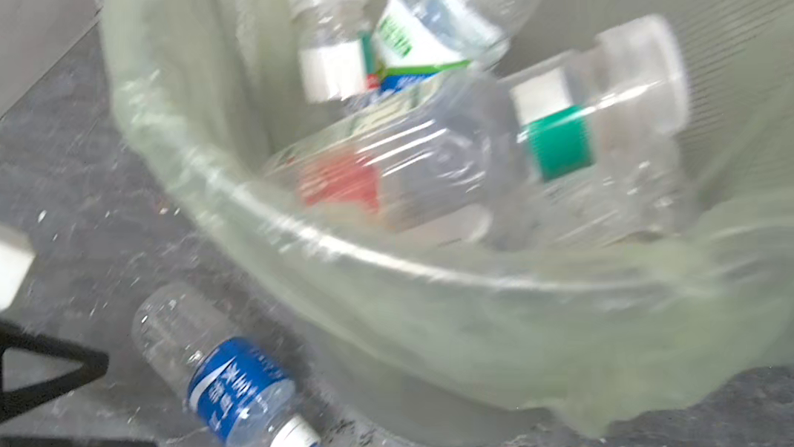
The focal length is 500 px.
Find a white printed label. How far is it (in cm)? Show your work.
Position in the image: (335, 67)
Edges: (302, 77), (366, 67)
Apparent size = √((366 - 302)² + (77 - 67)²) = 65 px
True size ≈ 3.6 cm
Distance = focal length × true size / apparent size = 500 × 3.6 / 65 = 27.7 cm
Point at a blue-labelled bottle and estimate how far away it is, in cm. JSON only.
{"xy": [226, 380], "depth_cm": 33.5}
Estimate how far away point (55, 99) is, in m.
0.591
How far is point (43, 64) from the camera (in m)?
0.698
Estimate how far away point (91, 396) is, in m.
0.408
